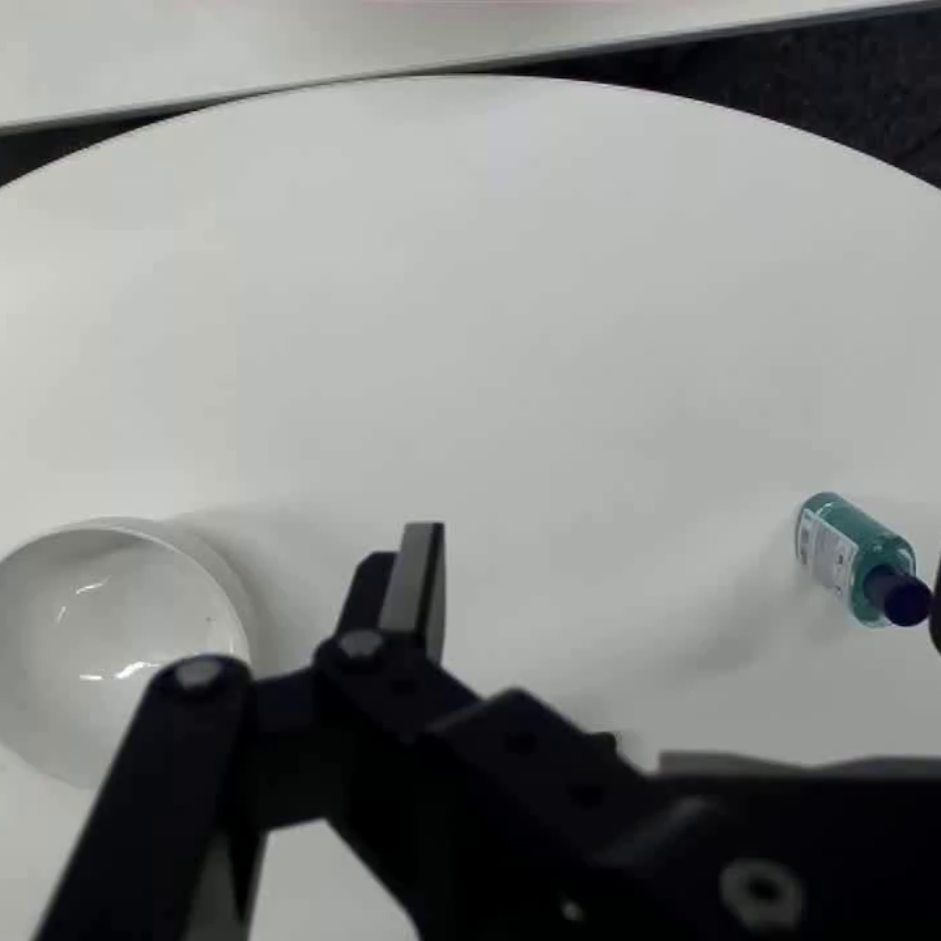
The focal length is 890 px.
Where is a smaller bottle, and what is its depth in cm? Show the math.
Position in the image: (843, 548)
Endpoints: (833, 593), (892, 531)
Span in the image = √((892 − 833)² + (593 − 531)²) = 86 px
Physical span ≈ 4.3 cm
Depth = focal length × physical span ÷ span in the image = 890 × 4.3 ÷ 86 = 44.5 cm
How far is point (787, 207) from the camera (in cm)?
49.5
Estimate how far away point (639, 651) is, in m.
0.548
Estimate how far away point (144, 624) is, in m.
0.532
